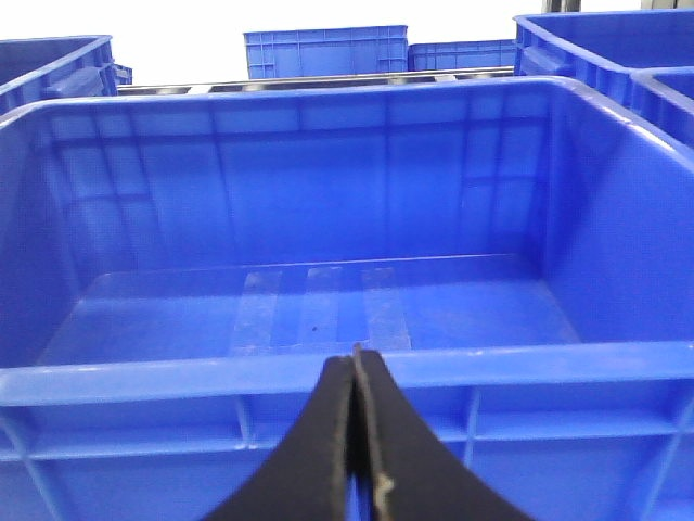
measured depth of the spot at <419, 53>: 1.05m.
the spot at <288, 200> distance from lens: 0.44m.
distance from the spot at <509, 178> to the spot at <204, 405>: 0.33m.
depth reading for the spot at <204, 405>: 0.18m.
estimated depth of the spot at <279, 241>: 0.46m.
